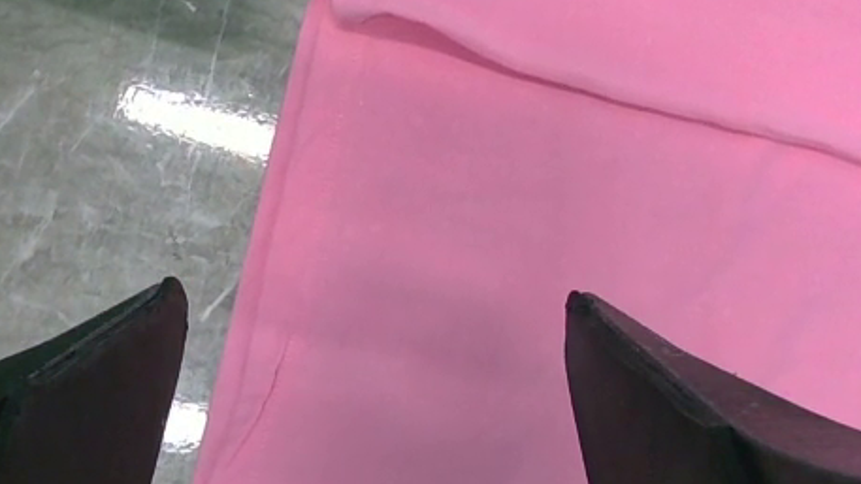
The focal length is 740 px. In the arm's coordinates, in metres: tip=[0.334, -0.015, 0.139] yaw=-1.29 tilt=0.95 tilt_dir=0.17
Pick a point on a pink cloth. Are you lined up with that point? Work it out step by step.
Pink cloth: pixel (699, 98)
Where the gripper would land if lowered vertically: (338, 284)
Error right in the picture ≈ 0.141 m
Error up in the picture ≈ 0.075 m
Picture right, in the arm's axes = (cos(yaw), sin(yaw)) = (cos(-1.29), sin(-1.29)) = (0.277, -0.961)
Picture up, in the arm's axes = (-sin(yaw), cos(yaw)) = (0.961, 0.277)
Move = error right * picture right + error up * picture up = 0.141 * (0.277, -0.961) + 0.075 * (0.961, 0.277) = (0.111, -0.115) m
New position = tip + move = (0.334, -0.015) + (0.111, -0.115) = (0.445, -0.130) m
Distance to move = sqrt(0.111^2 + (-0.115)^2) = 0.160 m
Lined up (within 0.02 m)? 0.160 >= 0.02, so no
